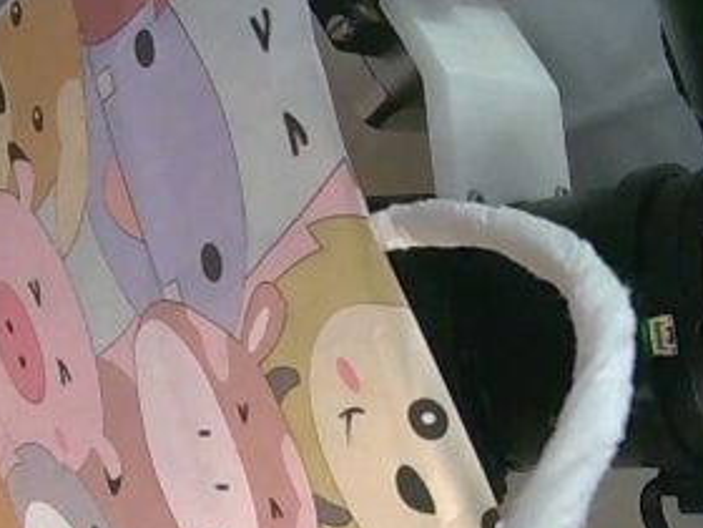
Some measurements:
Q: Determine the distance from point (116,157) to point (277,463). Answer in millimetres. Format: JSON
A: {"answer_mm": 57}
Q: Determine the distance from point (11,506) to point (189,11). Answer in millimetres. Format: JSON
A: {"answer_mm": 144}
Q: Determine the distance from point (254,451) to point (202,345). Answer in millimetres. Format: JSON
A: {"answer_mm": 19}
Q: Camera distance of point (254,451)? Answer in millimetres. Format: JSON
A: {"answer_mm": 154}
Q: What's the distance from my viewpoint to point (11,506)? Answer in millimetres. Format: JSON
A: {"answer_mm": 233}
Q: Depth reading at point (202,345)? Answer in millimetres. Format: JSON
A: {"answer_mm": 158}
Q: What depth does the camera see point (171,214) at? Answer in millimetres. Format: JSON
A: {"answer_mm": 156}
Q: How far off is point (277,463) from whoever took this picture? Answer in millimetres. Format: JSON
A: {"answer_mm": 151}
